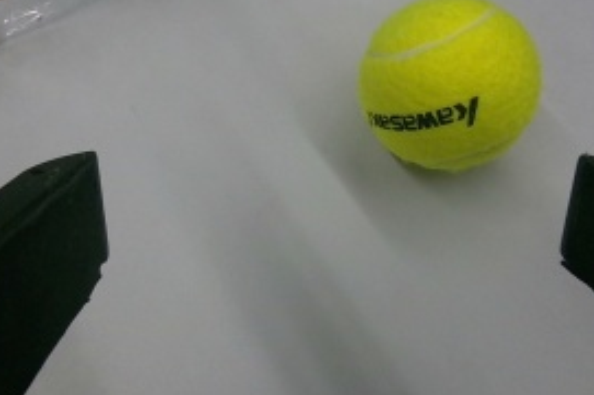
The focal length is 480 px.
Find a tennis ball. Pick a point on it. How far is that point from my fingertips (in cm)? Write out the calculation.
Where the fingertips would meet: at (330, 167), depth ≈ 11.2 cm
Tennis ball: at (450, 71), depth ≈ 15.3 cm
Ahead = object depth - fingertip depth = 15.3 - 11.2 = 4.1 cm
Right of the fingertips ≈ 4.2 cm
Down from the fingertips ≈ -2.9 cm
Total distance = √(ahead² + right² + down²) = √(4.1² + 4.2² + (-2.9)²) = 6.5 cm
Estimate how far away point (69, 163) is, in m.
0.082
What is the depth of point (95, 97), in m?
0.224
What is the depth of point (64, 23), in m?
0.245
